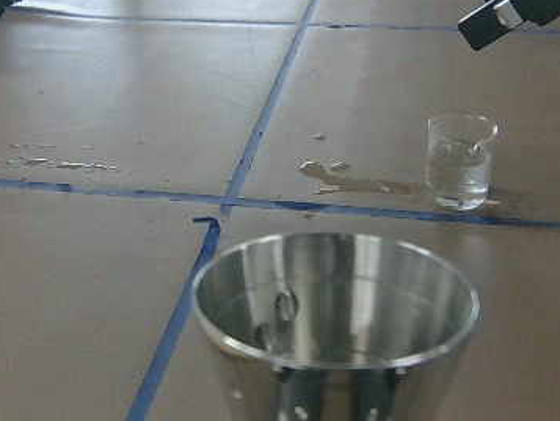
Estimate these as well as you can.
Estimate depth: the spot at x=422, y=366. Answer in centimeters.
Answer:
About 17.6 cm.
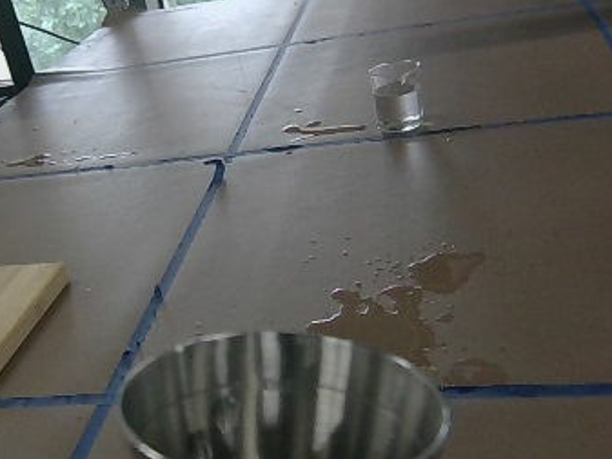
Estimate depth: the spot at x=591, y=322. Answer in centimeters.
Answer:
About 52.6 cm.
